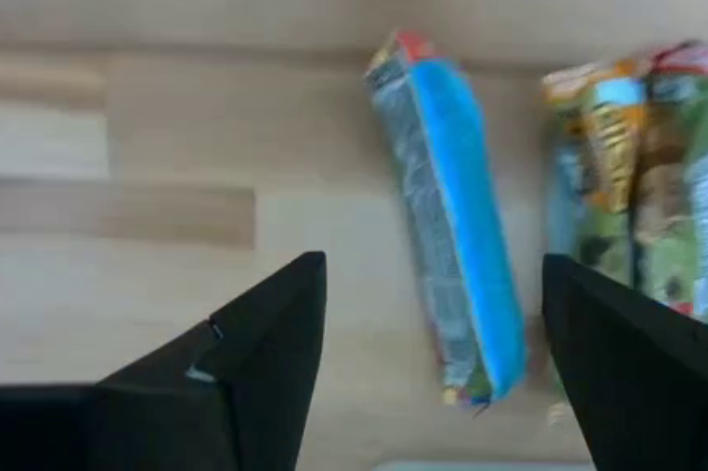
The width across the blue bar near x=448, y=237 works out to 31 mm.
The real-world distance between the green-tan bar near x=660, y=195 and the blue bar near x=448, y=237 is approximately 72 mm.
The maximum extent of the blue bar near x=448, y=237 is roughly 124 mm.
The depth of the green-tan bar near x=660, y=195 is 173 mm.
